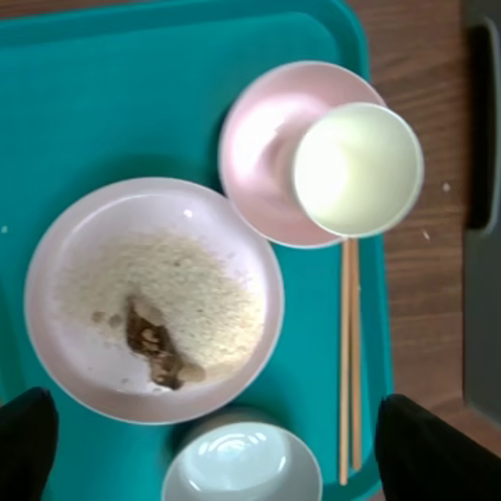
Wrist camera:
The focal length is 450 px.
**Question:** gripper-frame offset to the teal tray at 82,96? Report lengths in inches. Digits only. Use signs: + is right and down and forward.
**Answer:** [-3.8, -1.2, 10.4]

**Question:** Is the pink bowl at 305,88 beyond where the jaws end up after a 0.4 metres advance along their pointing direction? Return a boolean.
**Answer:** False

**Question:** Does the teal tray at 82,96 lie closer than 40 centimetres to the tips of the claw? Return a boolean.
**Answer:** True

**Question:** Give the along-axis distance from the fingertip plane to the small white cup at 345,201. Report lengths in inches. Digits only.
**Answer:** 7.7

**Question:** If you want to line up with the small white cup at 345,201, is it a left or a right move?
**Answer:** right

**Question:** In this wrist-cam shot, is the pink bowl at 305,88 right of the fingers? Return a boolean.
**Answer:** True

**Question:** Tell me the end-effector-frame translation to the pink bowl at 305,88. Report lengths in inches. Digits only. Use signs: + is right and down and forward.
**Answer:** [2.3, -1.5, 9.9]

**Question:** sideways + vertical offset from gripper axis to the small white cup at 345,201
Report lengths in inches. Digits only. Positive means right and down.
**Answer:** [3.1, 0.9]

